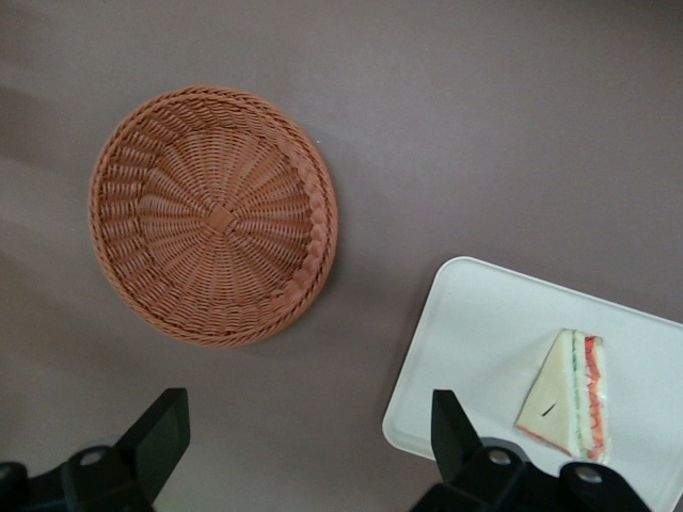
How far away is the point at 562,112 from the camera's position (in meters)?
0.461

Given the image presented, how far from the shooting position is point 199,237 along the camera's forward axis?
1.686 feet

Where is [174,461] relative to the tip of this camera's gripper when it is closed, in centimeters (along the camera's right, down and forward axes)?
(-4.4, 1.4, -2.6)

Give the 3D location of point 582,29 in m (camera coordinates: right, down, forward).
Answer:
(0.258, -0.252, 0.446)

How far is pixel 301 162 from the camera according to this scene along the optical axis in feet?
1.523

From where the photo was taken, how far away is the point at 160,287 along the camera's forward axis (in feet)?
1.705

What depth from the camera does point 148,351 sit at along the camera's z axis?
561 millimetres

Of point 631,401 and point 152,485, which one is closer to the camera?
point 152,485

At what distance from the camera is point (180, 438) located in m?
0.141

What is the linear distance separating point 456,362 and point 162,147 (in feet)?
1.463

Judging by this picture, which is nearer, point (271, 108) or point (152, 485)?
point (152, 485)

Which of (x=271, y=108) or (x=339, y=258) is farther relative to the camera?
(x=339, y=258)

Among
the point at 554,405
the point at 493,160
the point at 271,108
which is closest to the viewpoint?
the point at 271,108

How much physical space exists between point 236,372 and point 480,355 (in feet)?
1.043

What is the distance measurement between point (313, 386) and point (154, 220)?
0.294 m

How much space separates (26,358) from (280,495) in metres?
0.407

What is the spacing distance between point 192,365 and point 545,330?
457 millimetres

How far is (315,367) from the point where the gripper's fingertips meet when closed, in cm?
38.7

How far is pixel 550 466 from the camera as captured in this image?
0.530 metres

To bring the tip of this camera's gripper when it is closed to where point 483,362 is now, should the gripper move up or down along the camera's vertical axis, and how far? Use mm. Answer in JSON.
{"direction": "down", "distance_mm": 73}

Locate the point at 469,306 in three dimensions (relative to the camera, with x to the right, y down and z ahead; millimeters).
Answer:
(152, 55, 505)

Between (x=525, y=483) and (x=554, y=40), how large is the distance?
1.629ft

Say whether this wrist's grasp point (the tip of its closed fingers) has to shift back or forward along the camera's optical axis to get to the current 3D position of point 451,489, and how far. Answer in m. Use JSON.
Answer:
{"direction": "back", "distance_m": 0.078}

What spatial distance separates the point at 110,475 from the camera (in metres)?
0.096

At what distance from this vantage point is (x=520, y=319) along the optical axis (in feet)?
1.645

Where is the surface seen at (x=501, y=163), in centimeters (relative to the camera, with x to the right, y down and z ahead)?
(18.1, -11.3, 47.6)

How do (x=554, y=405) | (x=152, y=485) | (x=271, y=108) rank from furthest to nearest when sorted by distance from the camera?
(x=554, y=405) > (x=271, y=108) > (x=152, y=485)
